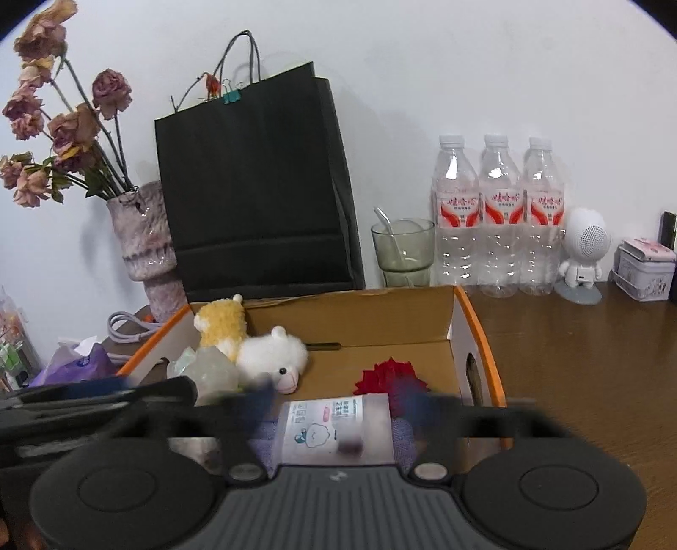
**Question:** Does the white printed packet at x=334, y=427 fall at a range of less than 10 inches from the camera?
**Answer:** yes

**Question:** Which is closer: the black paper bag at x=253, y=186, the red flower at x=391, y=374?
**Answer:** the red flower

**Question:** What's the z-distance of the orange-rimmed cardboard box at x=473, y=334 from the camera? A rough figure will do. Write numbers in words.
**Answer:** ten inches

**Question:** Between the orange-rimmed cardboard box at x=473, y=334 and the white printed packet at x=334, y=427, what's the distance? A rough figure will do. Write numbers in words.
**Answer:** five inches

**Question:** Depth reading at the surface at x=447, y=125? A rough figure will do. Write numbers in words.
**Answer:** fourteen inches

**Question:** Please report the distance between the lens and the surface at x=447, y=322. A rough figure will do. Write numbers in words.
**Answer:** thirteen inches

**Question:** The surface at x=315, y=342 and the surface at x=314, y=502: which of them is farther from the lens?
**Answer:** the surface at x=315, y=342

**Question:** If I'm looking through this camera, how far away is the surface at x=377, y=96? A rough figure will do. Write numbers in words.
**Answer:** fourteen inches

